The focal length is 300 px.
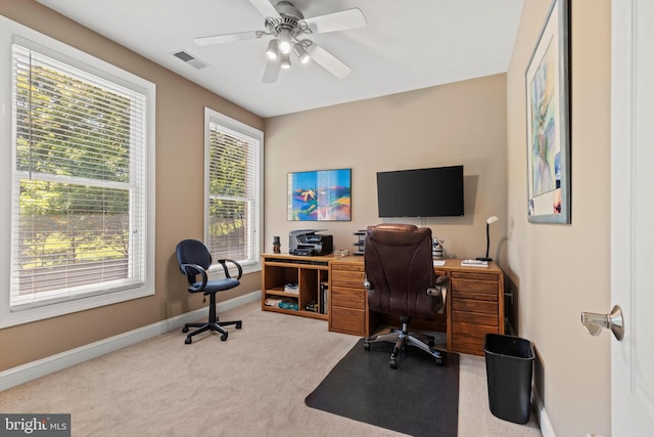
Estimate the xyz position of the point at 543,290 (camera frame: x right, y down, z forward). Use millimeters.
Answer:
(1235, 409, 1706)

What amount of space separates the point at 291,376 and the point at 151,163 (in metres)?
2.41

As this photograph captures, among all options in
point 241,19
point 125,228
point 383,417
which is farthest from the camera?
point 125,228

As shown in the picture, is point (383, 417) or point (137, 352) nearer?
point (383, 417)

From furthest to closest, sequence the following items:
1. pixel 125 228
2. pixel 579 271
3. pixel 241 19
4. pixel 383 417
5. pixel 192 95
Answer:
pixel 192 95, pixel 125 228, pixel 241 19, pixel 383 417, pixel 579 271

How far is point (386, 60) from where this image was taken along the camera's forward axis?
2951 millimetres

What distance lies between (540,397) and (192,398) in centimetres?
215

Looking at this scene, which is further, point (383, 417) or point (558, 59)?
point (383, 417)

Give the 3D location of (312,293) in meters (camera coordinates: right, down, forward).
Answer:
(-0.19, 0.96, 3.84)

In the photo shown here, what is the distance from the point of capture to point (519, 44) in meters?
2.40

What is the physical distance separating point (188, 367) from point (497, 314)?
2564mm

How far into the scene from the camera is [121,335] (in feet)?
8.93

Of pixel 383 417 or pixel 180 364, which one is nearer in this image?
pixel 383 417

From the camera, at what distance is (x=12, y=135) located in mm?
2098

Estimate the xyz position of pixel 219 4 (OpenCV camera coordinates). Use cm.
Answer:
(-79, -157, 220)

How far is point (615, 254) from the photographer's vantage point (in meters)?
0.65

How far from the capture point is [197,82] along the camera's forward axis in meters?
3.48

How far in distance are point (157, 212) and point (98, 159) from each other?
27.4 inches

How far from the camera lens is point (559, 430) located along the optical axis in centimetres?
141

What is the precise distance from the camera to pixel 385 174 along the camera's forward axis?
11.8 feet

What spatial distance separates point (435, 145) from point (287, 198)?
2.15 m

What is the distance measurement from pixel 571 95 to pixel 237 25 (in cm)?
237

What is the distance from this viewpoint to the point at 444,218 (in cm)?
344
